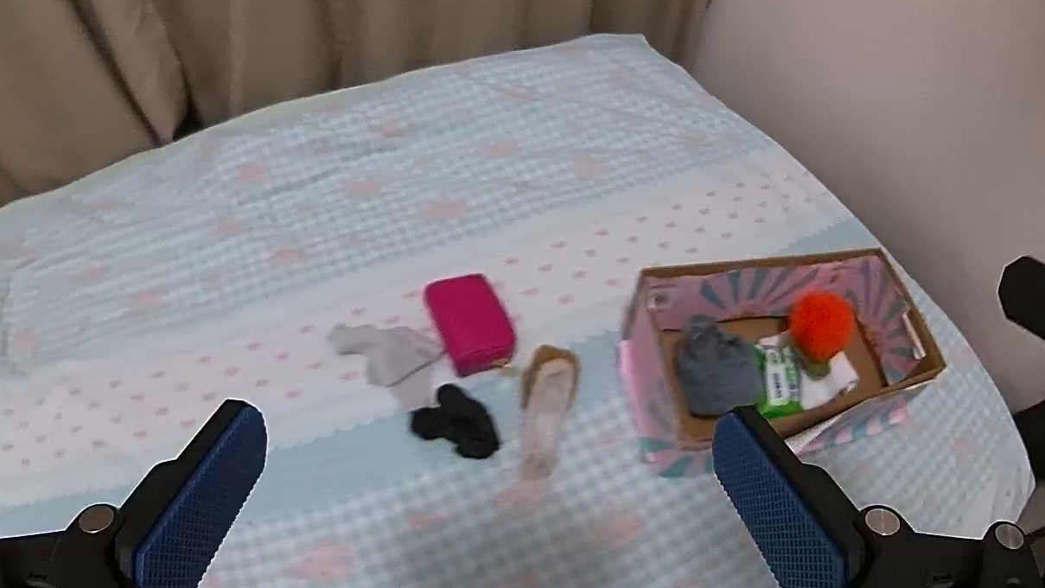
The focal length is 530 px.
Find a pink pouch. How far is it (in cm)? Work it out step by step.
Pixel: (468, 325)
Opposite edges: (439, 336), (505, 308)
Apparent size = √((505 - 439)² + (336 - 308)²) = 72 px
Real size ≈ 7.4 cm
Distance = focal length · real size / apparent size = 530 · 7.4 / 72 = 54.5 cm
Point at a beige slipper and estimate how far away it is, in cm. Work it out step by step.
Pixel: (545, 407)
Opposite edges: (536, 478), (554, 347)
Apparent size = √((554 - 536)² + (478 - 347)²) = 132 px
Real size ≈ 12.8 cm
Distance = focal length · real size / apparent size = 530 · 12.8 / 132 = 51.4 cm
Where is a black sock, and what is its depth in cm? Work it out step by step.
Pixel: (455, 420)
Opposite edges: (426, 406), (499, 440)
Apparent size = √((499 - 426)² + (440 - 406)²) = 81 px
Real size ≈ 7.7 cm
Distance = focal length · real size / apparent size = 530 · 7.7 / 81 = 50.4 cm
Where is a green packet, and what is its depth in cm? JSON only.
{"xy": [781, 386], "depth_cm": 46.7}
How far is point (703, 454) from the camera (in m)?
0.414
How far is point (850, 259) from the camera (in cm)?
51.0
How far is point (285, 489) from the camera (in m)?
0.449
